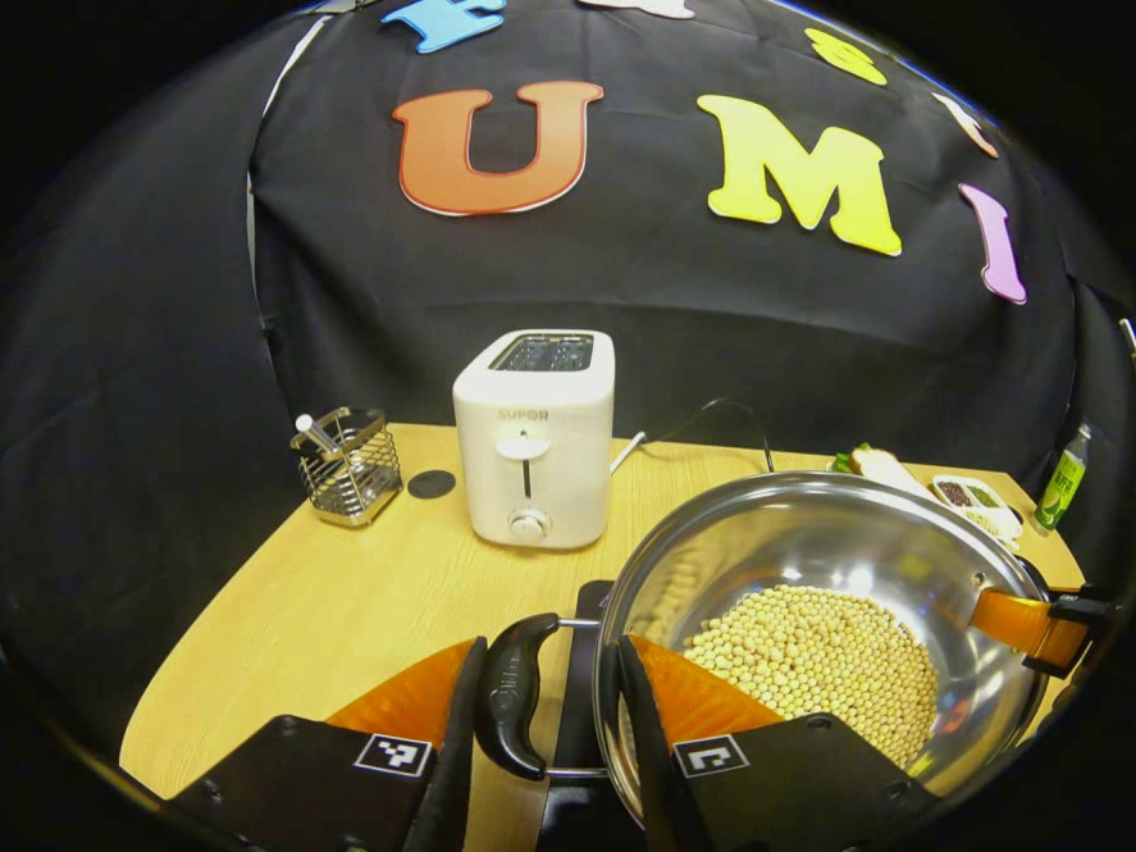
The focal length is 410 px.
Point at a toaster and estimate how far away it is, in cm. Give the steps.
Position in the image: (537, 382)
Edges: (459, 438), (611, 438)
Span in the image = 611 - 459 = 152 px
Physical span ≈ 10.8 cm
Depth = focal length × physical span / span in the image = 410 × 10.8 / 152 = 29.1 cm
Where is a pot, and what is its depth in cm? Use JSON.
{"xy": [827, 529], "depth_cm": 20.7}
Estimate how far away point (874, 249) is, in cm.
41.8
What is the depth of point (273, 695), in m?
0.177
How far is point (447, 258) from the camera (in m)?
0.485
